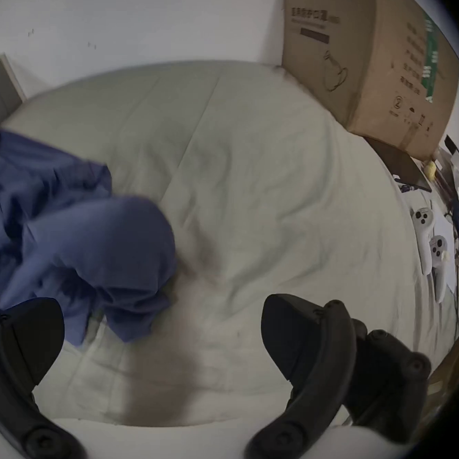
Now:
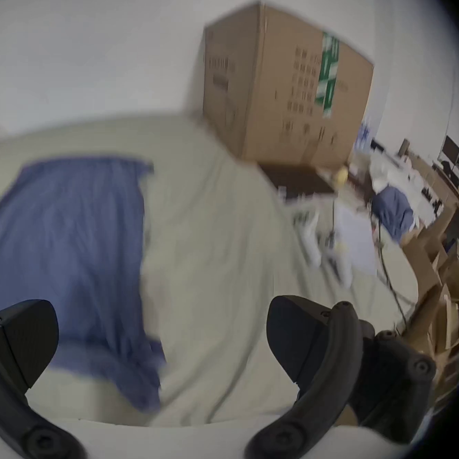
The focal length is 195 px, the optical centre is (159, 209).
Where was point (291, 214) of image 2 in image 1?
[408, 206]
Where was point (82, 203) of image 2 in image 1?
[167, 163]
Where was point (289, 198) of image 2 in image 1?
[402, 190]
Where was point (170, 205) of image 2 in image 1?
[297, 179]
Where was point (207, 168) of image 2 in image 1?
[319, 133]
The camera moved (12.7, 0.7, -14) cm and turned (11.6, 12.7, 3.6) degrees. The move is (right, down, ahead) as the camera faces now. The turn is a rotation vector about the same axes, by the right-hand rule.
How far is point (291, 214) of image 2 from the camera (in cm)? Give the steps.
Same point in image 1: (408, 206)
Lens distortion: too large to triangulate
Depth ≈ 41.0 cm
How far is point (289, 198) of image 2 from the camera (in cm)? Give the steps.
Same point in image 1: (402, 190)
Lens distortion: too large to triangulate
Depth ≈ 45.2 cm
